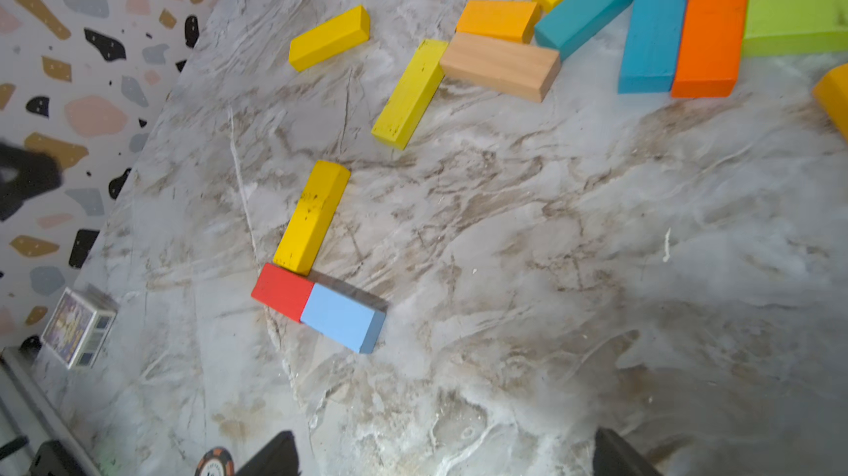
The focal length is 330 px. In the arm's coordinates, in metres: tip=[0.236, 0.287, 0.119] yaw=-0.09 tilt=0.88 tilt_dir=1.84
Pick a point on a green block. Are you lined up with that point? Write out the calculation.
Green block: at (803, 21)
Spot straight below the gripper: (523, 419)
Error right in the image ≈ 0.164 m
Error up in the image ≈ 0.184 m
Image right, in the arm's axes = (cos(yaw), sin(yaw)) = (cos(-0.09), sin(-0.09)) = (0.996, -0.090)
Image up, in the arm's axes = (-sin(yaw), cos(yaw)) = (0.090, 0.996)
Move = error right × image right + error up × image up = 0.164 × (0.996, -0.090) + 0.184 × (0.090, 0.996) = (0.180, 0.169) m
Target = tip + move = (0.236, 0.287) + (0.180, 0.169) = (0.416, 0.456) m
Length of the move = √(0.180² + 0.169²) = 0.247 m
Lined up (within 0.02 m)? 0.247 ≥ 0.02, so no
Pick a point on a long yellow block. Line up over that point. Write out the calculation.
Long yellow block: at (311, 219)
Spot straight below the gripper: (523, 419)
Error right in the image ≈ -0.156 m
Error up in the image ≈ 0.135 m
Image right, in the arm's axes = (cos(yaw), sin(yaw)) = (cos(-0.09), sin(-0.09)) = (0.996, -0.090)
Image up, in the arm's axes = (-sin(yaw), cos(yaw)) = (0.090, 0.996)
Move = error right × image right + error up × image up = -0.156 × (0.996, -0.090) + 0.135 × (0.090, 0.996) = (-0.143, 0.148) m
Target = tip + move = (0.236, 0.287) + (-0.143, 0.148) = (0.093, 0.435) m
Length of the move = √((-0.143)² + 0.148²) = 0.206 m
Already lined up (within 0.02 m)? 0.206 ≥ 0.02, so no
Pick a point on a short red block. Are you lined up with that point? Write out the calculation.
Short red block: at (282, 289)
Spot straight below the gripper: (523, 419)
Error right in the image ≈ -0.177 m
Error up in the image ≈ 0.082 m
Image right, in the arm's axes = (cos(yaw), sin(yaw)) = (cos(-0.09), sin(-0.09)) = (0.996, -0.090)
Image up, in the arm's axes = (-sin(yaw), cos(yaw)) = (0.090, 0.996)
Move = error right × image right + error up × image up = -0.177 × (0.996, -0.090) + 0.082 × (0.090, 0.996) = (-0.169, 0.098) m
Target = tip + move = (0.236, 0.287) + (-0.169, 0.098) = (0.067, 0.385) m
Length of the move = √((-0.169)² + 0.098²) = 0.195 m
Lined up (within 0.02 m)? 0.195 ≥ 0.02, so no
